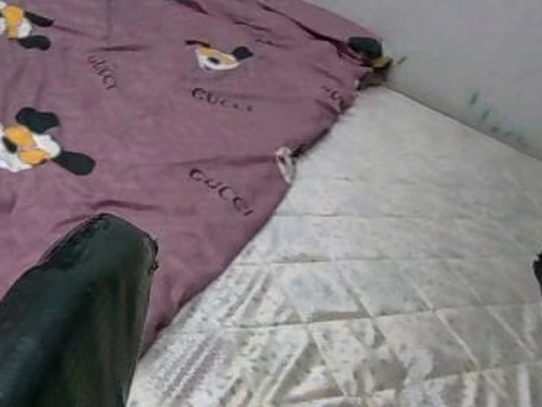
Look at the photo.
The actual distance between pixel x=302, y=49 and pixel x=224, y=60 is close to 205 mm.
Along the camera's viewing axis, pixel x=447, y=158 is 1095 mm out.
Pixel x=421, y=278 sits 757 mm from the camera.
Measured from the camera, the closer of pixel x=242, y=188 and pixel x=302, y=49 is pixel x=242, y=188.
In this image, the depth of pixel x=30, y=186 is roughly 642 mm.
